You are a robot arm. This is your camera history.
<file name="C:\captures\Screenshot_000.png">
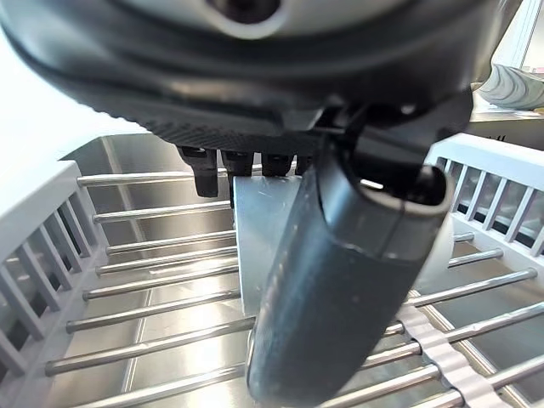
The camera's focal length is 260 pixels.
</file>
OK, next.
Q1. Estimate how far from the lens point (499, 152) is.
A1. 20.5 cm

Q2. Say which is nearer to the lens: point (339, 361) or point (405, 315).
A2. Point (339, 361)

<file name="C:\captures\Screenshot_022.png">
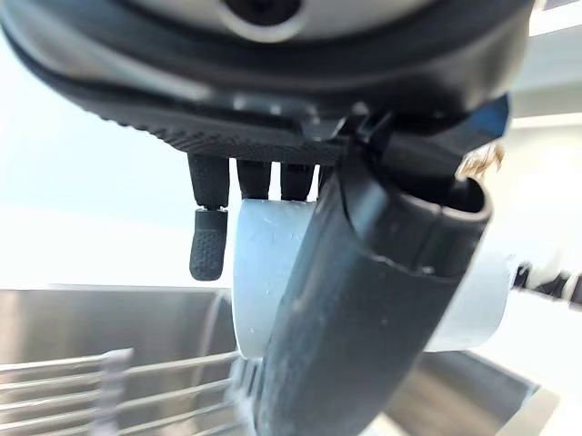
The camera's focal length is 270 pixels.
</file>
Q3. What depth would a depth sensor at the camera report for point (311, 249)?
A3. 6.0 cm

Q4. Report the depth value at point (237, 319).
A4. 9.7 cm

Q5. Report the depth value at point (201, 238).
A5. 13.2 cm

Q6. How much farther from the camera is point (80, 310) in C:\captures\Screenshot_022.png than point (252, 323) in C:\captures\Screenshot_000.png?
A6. 17.8 cm

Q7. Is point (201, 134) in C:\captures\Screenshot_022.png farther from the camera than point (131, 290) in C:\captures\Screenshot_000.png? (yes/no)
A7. No

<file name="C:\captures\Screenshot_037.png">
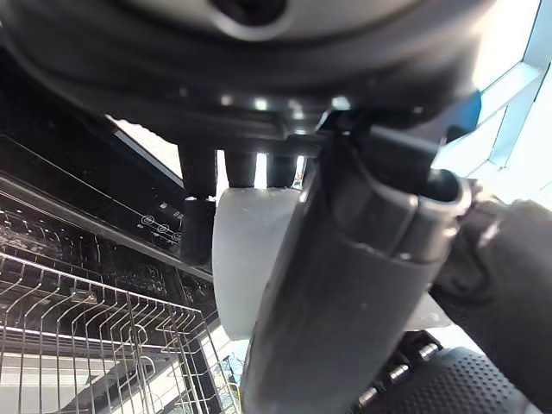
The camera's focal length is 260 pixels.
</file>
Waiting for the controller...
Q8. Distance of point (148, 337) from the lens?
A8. 51.1 cm

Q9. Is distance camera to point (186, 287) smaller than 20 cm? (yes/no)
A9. No

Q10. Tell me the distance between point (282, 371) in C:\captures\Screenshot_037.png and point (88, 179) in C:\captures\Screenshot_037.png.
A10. 31.6 cm

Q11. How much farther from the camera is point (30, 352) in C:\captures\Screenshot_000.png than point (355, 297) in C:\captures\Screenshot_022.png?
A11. 7.1 cm

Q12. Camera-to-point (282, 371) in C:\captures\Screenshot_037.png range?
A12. 6.5 cm

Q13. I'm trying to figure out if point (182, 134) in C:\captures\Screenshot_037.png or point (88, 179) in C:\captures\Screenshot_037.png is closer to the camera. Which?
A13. Point (182, 134) in C:\captures\Screenshot_037.png

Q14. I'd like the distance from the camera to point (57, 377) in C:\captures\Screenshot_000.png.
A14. 13.7 cm

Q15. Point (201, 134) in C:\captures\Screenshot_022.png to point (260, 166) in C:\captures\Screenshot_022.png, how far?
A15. 5.9 cm

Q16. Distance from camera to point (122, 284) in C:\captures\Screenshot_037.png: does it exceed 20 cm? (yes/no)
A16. Yes

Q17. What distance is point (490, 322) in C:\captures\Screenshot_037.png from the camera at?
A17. 9.1 cm

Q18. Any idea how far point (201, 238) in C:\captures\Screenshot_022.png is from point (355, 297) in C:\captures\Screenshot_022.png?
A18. 9.8 cm

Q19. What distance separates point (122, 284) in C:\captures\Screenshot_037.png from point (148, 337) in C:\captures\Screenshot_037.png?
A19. 15.7 cm

